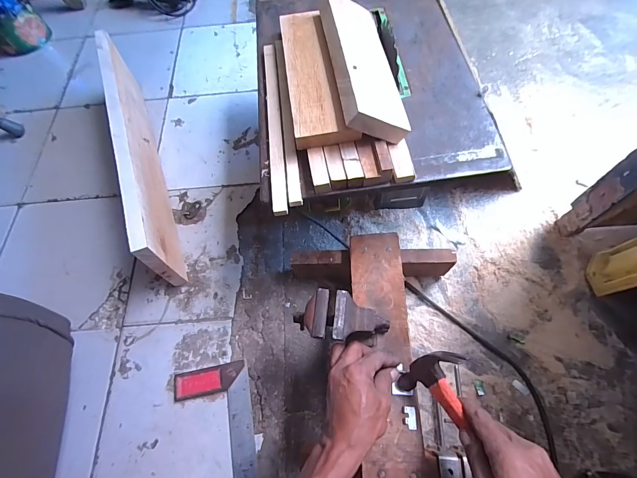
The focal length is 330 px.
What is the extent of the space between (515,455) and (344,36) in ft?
1.700

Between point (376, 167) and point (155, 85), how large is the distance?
2.479ft

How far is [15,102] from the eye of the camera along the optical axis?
92.6 centimetres

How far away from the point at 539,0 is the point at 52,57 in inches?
58.22

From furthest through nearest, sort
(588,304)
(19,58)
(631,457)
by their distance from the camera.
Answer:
(19,58)
(588,304)
(631,457)

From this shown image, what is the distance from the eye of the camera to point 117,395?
0.548 meters

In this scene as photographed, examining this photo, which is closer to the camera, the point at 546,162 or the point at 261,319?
the point at 261,319

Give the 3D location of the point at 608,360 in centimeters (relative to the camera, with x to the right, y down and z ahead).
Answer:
(47.2, 19.8, 52.9)

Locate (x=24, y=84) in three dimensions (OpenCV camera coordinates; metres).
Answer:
(-0.894, -0.470, 0.989)

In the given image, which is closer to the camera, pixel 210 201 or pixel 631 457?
pixel 631 457

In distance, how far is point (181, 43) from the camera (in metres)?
0.942

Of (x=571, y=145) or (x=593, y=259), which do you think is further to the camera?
(x=571, y=145)

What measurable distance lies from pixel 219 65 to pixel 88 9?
0.570m

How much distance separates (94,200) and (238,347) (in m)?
0.482

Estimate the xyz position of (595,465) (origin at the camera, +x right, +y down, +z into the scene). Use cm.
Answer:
(40.0, 32.6, 46.9)

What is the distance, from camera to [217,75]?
874mm

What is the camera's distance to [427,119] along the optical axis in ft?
1.536

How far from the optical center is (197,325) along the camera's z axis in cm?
59.4

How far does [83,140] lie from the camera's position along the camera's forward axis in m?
0.872

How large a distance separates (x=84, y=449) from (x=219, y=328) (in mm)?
265

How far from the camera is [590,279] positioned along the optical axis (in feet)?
1.870

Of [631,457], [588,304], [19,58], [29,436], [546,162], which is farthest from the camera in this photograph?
[19,58]

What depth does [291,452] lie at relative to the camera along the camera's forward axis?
50.7 cm
